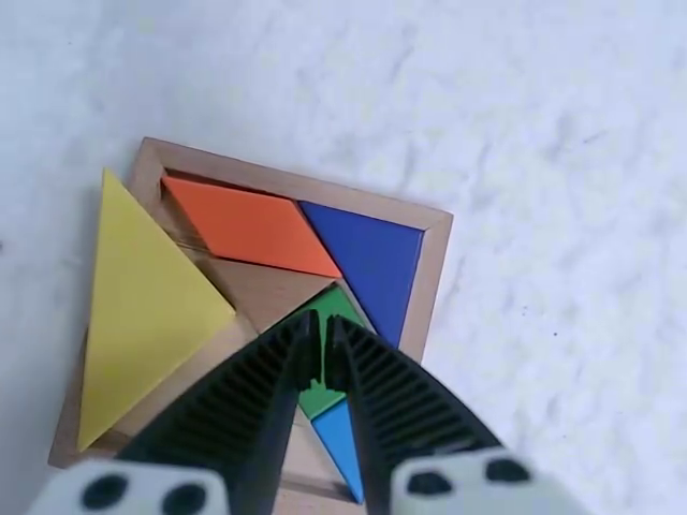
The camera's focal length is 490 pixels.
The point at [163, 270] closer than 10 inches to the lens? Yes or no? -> yes
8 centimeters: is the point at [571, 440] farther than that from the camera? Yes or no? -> yes
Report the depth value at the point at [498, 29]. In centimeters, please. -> 20.1 centimeters
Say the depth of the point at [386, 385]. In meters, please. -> 0.103 meters
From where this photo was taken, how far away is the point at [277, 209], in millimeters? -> 185 millimeters
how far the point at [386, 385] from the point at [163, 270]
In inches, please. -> 4.2 inches
